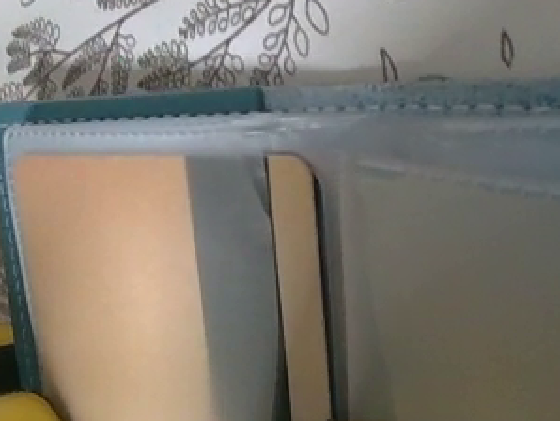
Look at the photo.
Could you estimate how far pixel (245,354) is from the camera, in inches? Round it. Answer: It's about 4 inches away.
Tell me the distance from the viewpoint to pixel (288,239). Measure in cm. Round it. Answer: 9 centimeters from the camera.
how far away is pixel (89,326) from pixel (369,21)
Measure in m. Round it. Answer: Close to 0.06 meters.
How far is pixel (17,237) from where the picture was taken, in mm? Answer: Roughly 122 millimeters from the viewpoint.
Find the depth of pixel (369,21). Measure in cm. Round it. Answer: Close to 8 centimeters.
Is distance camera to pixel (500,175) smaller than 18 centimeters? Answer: Yep.
